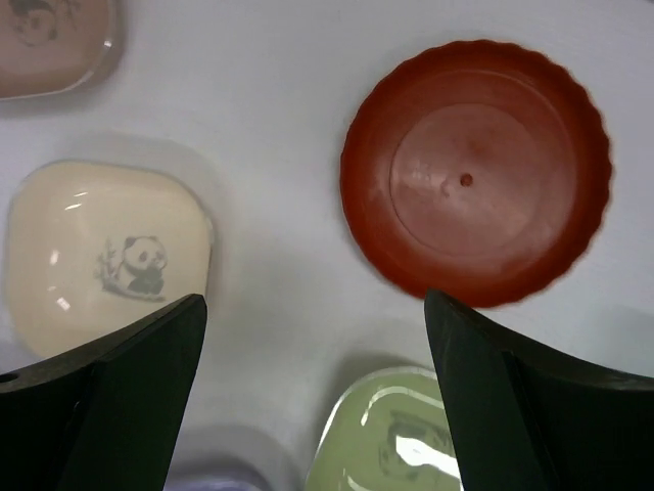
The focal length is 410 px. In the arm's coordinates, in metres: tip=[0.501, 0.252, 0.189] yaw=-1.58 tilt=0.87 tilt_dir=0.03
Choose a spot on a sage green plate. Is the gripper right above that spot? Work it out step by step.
Sage green plate: at (386, 440)
Where the gripper would land: (333, 273)
Gap right in the picture ~ 0.037 m
Gap up in the picture ~ -0.125 m
Picture right, in the arm's axes = (cos(yaw), sin(yaw)) = (cos(-1.58), sin(-1.58)) = (-0.009, -1.000)
Picture up, in the arm's axes = (-sin(yaw), cos(yaw)) = (1.000, -0.009)
Move = gap right * picture right + gap up * picture up = 0.037 * (-0.009, -1.000) + (-0.125) * (1.000, -0.009) = (-0.125, -0.036) m
Target = tip + move = (0.501, 0.252) + (-0.125, -0.036) = (0.376, 0.216) m
Distance to move = sqrt((-0.125)**2 + (-0.036)**2) = 0.130 m
Lined up (within 0.02 m)? 0.130 >= 0.02, so no
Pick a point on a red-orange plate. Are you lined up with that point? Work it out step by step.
Red-orange plate: at (475, 163)
Where the gripper would land: (333, 273)
Gap right in the picture ~ 0.100 m
Gap up in the picture ~ 0.076 m
Picture right, in the arm's axes = (cos(yaw), sin(yaw)) = (cos(-1.58), sin(-1.58)) = (-0.009, -1.000)
Picture up, in the arm's axes = (-sin(yaw), cos(yaw)) = (1.000, -0.009)
Move = gap right * picture right + gap up * picture up = 0.100 * (-0.009, -1.000) + 0.076 * (1.000, -0.009) = (0.075, -0.101) m
Target = tip + move = (0.501, 0.252) + (0.075, -0.101) = (0.576, 0.151) m
Distance to move = sqrt(0.075**2 + (-0.101)**2) = 0.126 m
Lined up (within 0.02 m)? 0.126 >= 0.02, so no
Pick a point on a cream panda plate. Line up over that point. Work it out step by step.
Cream panda plate: at (109, 240)
Where the gripper would land: (333, 273)
Gap right in the picture ~ -0.167 m
Gap up in the picture ~ 0.026 m
Picture right, in the arm's axes = (cos(yaw), sin(yaw)) = (cos(-1.58), sin(-1.58)) = (-0.009, -1.000)
Picture up, in the arm's axes = (-sin(yaw), cos(yaw)) = (1.000, -0.009)
Move = gap right * picture right + gap up * picture up = -0.167 * (-0.009, -1.000) + 0.026 * (1.000, -0.009) = (0.028, 0.167) m
Target = tip + move = (0.501, 0.252) + (0.028, 0.167) = (0.529, 0.419) m
Distance to move = sqrt(0.028**2 + 0.167**2) = 0.169 m
Already lined up (within 0.02 m)? 0.169 >= 0.02, so no
